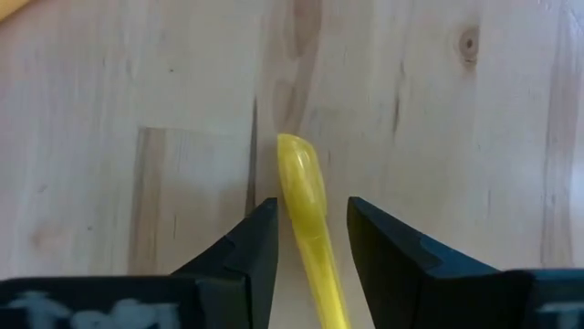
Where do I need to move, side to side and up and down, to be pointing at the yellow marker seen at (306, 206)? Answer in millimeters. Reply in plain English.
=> That's 5 millimetres left and 1 millimetre up.
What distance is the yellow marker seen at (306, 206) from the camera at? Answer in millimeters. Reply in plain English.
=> The camera is 111 millimetres from the yellow marker seen at (306, 206).
